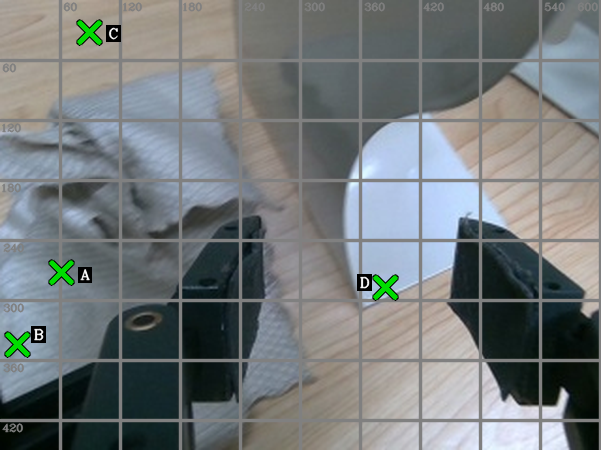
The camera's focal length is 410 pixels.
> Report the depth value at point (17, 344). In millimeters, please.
144 mm
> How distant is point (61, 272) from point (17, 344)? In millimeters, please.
31 mm
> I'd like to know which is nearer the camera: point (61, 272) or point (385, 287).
point (61, 272)
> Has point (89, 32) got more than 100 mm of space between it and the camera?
yep
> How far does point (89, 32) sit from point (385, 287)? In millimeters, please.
204 mm
